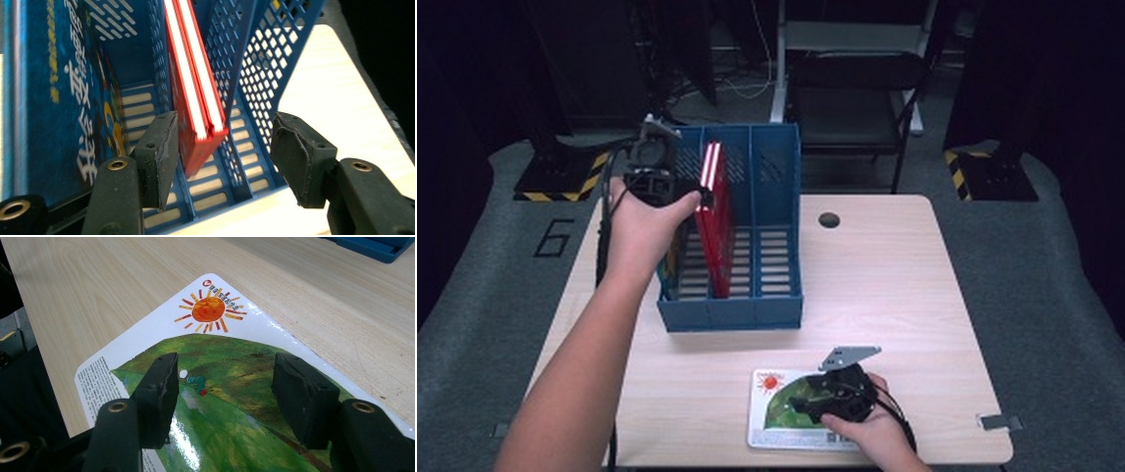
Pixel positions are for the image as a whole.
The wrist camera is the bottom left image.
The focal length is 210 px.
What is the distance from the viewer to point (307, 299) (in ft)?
0.472

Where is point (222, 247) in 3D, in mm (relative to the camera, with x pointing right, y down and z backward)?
(14, -95, -188)

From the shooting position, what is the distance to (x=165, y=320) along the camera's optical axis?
0.534 ft

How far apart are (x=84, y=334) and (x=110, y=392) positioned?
67 millimetres

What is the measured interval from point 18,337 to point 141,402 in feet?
4.733

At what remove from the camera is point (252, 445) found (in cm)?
10.1

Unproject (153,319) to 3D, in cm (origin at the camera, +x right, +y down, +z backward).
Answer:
(-4.2, -2.7, -16.7)

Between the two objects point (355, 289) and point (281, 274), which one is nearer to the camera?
point (355, 289)

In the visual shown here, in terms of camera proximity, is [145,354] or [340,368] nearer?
[340,368]

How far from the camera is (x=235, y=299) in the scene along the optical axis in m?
0.157

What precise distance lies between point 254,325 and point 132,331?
9.4cm

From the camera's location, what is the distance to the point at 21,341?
110.1cm

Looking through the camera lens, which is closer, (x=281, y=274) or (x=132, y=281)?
(x=281, y=274)

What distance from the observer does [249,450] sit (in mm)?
100

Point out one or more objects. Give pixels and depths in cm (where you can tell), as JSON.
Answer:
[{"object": "picture book", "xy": [214, 379], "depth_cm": 12.3}, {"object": "rack", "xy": [376, 245]}]

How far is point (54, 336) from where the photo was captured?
19.0 cm

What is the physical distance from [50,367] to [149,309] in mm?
95

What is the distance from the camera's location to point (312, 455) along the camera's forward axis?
0.309ft
